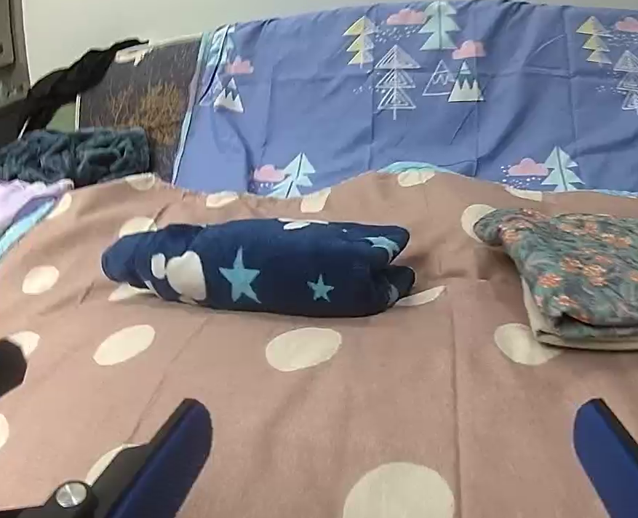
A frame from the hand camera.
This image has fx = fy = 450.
Between the dark teal blanket at (63, 155) and the pink dotted blanket at (463, 409), the one that lies farther from the camera is the dark teal blanket.
The camera's distance to point (232, 110) is greater than its distance to the blue tree-print sheet at (463, 104) by 16 cm.
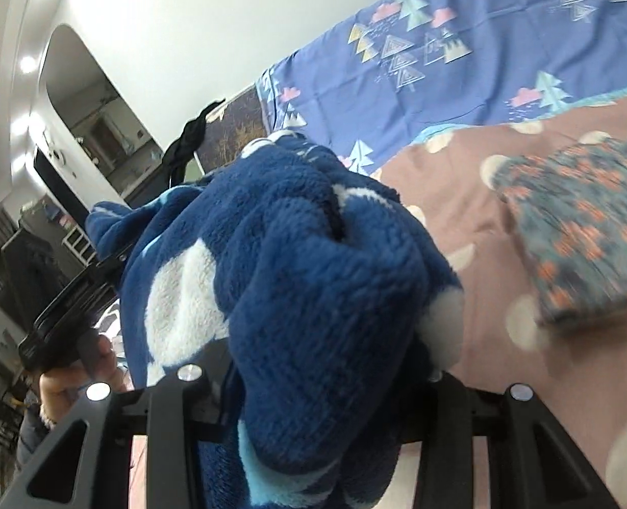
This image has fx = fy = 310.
Between point (95, 130) and point (305, 74), the one that lies farther from the camera is point (95, 130).
The camera's distance to point (433, 217) is greater than its distance to point (311, 288) by 45 cm.
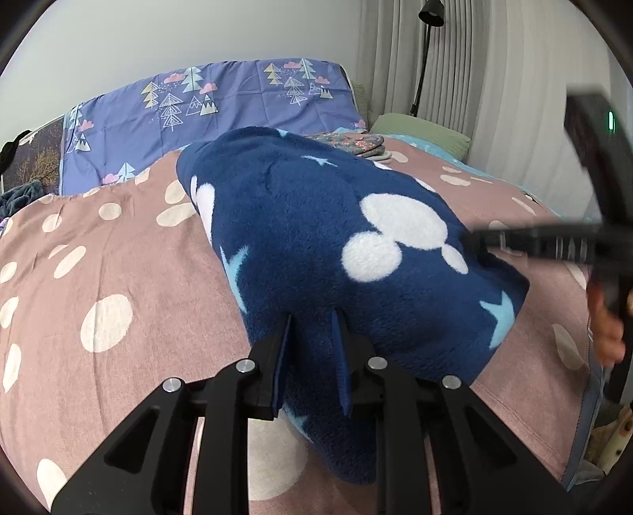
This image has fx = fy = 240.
Between the navy fleece garment at (336, 246) and the pink dotted bedspread at (118, 277), the one that lies farther from the camera is the pink dotted bedspread.
The camera's distance to point (389, 122) is greater than its distance to the green pillow at (423, 131) by 15 cm.
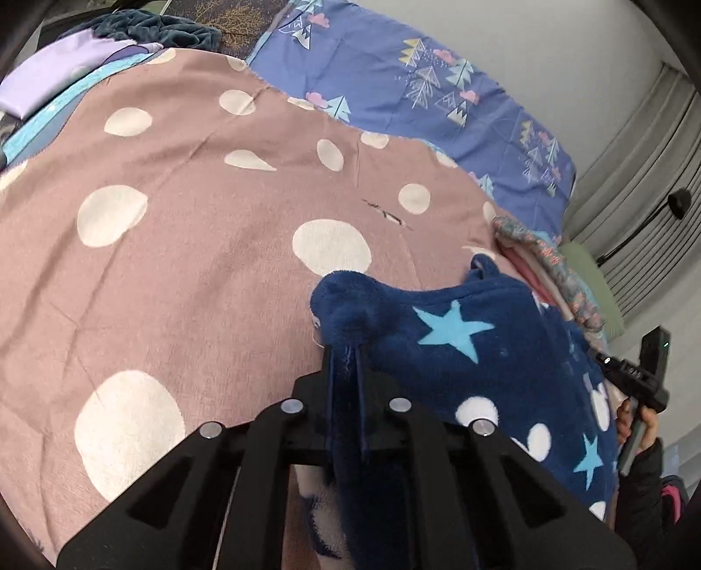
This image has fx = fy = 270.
Between point (233, 137) and the dotted sheet at (175, 262), the one that lies farther from the camera is point (233, 137).
The camera's distance to point (163, 251) is greater than its distance to point (471, 434) by 11 cm.
